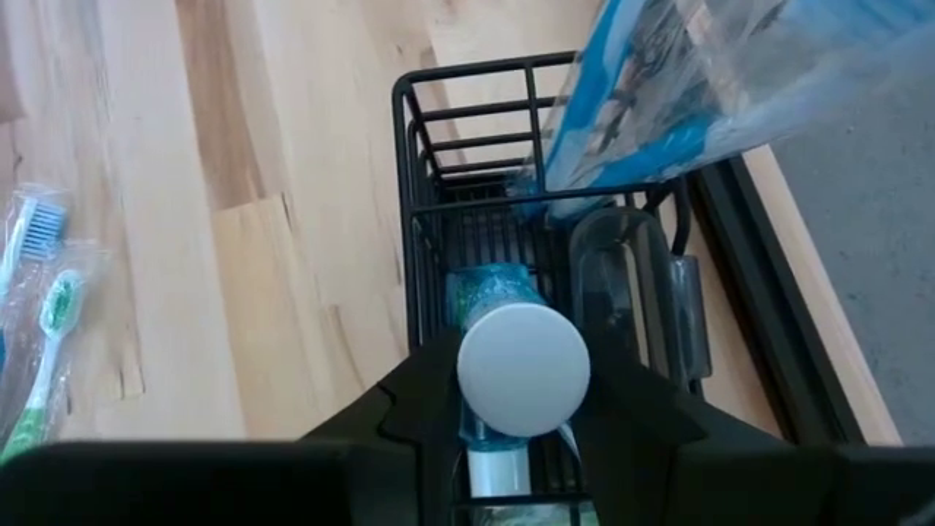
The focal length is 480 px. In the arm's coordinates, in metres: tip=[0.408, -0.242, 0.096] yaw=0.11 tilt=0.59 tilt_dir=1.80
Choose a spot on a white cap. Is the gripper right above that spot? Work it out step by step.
White cap: pixel (523, 364)
Where the gripper would land: (513, 344)
Offset right in the image: about 0.002 m
Offset up in the image: about -0.004 m
Image right, in the arm's axes = (cos(yaw), sin(yaw)) = (cos(0.11), sin(0.11)) = (0.994, 0.110)
Image up, in the arm's axes = (-sin(yaw), cos(yaw)) = (-0.110, 0.994)
Move = offset right * image right + offset up * image up = 0.002 * (0.994, 0.110) + (-0.004) * (-0.110, 0.994) = (0.002, -0.004) m
Goal = tip + move = (0.408, -0.242) + (0.002, -0.004) = (0.410, -0.246) m
Length of the move = sqrt(0.002^2 + (-0.004)^2) = 0.004 m
Lined up (within 0.02 m)? 0.004 < 0.02, so yes
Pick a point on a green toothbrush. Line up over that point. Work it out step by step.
Green toothbrush: pixel (60, 313)
Where the gripper would land: (513, 344)
Offset right in the image: about -0.211 m
Offset up in the image: about 0.019 m
Image right, in the arm's axes = (cos(yaw), sin(yaw)) = (cos(0.11), sin(0.11)) = (0.994, 0.110)
Image up, in the arm's axes = (-sin(yaw), cos(yaw)) = (-0.110, 0.994)
Move = offset right * image right + offset up * image up = -0.211 * (0.994, 0.110) + 0.019 * (-0.110, 0.994) = (-0.212, -0.004) m
Goal = tip + move = (0.408, -0.242) + (-0.212, -0.004) = (0.196, -0.246) m
Length of the move = sqrt((-0.212)^2 + (-0.004)^2) = 0.212 m
Already lined up (within 0.02 m)? 0.212 >= 0.02, so no
